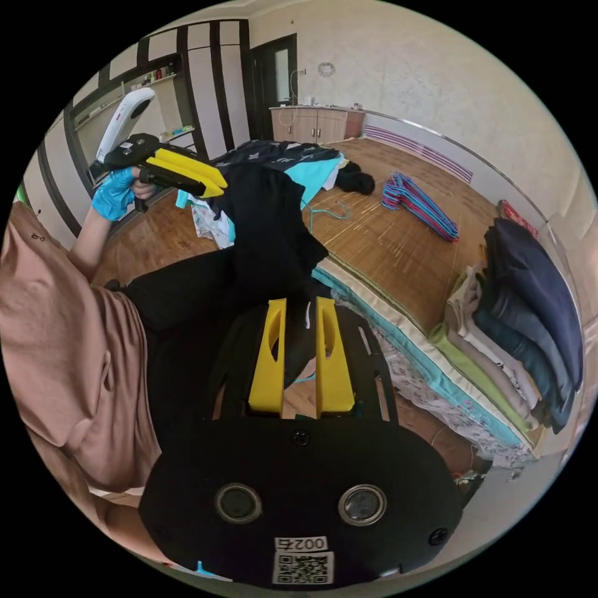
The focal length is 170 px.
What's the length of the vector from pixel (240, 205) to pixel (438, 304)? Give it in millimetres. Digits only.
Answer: 678
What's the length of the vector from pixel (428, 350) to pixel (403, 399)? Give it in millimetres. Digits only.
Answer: 679
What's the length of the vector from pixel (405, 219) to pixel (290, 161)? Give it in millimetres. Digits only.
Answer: 588
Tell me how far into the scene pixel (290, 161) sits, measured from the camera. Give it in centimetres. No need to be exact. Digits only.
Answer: 67
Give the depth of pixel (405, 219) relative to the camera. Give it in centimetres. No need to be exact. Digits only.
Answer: 62
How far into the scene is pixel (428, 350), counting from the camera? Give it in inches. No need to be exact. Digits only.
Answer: 15
